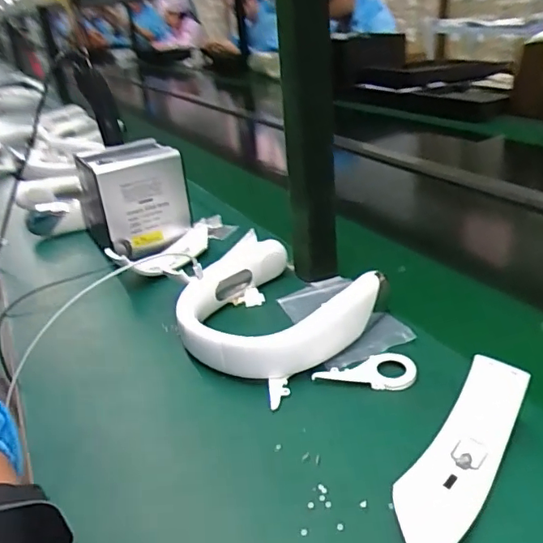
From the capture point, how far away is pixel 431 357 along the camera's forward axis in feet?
1.663

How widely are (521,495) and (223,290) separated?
0.374m

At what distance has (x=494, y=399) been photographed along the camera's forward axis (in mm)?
407

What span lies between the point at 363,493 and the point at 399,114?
137.3 cm

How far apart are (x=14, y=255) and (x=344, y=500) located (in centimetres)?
68.6

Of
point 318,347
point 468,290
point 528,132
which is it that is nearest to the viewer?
point 318,347

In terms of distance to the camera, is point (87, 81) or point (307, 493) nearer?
point (307, 493)

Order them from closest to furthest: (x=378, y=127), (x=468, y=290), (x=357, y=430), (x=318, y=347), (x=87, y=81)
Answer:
(x=357, y=430)
(x=318, y=347)
(x=468, y=290)
(x=87, y=81)
(x=378, y=127)

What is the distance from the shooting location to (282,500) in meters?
0.385

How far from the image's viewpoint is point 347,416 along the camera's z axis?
446mm

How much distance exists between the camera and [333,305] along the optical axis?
0.506 m

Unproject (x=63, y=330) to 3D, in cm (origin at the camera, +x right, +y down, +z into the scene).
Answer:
(-24.4, 6.9, 61.0)

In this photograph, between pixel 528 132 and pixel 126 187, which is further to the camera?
pixel 528 132

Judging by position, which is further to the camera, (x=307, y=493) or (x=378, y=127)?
(x=378, y=127)

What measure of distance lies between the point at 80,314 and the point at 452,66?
1594 mm

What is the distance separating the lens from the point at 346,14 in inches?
98.08

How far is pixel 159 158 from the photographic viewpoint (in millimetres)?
735

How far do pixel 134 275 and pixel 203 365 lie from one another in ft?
0.686

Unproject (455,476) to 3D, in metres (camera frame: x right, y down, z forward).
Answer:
(0.137, 0.152, 0.386)

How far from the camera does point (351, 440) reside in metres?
0.420

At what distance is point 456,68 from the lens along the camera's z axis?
1.734 metres

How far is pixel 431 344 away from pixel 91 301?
0.408 meters

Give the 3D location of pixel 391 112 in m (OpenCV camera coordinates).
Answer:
(0.366, -0.487, 1.568)
